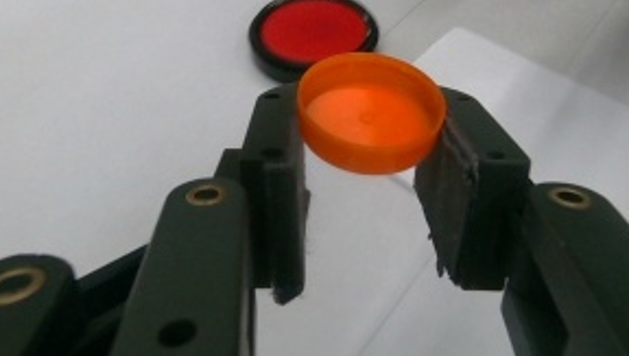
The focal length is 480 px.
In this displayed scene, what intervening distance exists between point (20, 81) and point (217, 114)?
10.7 centimetres

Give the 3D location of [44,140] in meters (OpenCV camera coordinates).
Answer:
(-0.125, -0.017, 0.224)

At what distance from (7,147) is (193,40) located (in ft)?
0.349

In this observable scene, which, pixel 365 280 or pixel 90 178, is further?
pixel 90 178

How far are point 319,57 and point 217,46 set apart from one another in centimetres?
6.3

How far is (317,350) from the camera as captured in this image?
165 millimetres

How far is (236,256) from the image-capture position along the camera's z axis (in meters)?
0.061

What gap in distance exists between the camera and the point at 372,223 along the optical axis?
19.4 cm

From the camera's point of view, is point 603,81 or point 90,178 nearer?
point 90,178

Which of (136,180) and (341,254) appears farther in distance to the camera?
(136,180)

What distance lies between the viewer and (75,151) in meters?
0.219

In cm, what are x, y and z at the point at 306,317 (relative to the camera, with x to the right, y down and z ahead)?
(-0.3, 5.0, 17.2)

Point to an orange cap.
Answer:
(370, 112)

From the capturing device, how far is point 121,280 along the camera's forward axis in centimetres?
7.0

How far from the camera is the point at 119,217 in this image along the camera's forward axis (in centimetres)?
19.8

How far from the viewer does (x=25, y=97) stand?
0.241 metres

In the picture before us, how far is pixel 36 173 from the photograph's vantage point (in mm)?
212

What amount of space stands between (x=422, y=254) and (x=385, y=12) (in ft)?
0.521
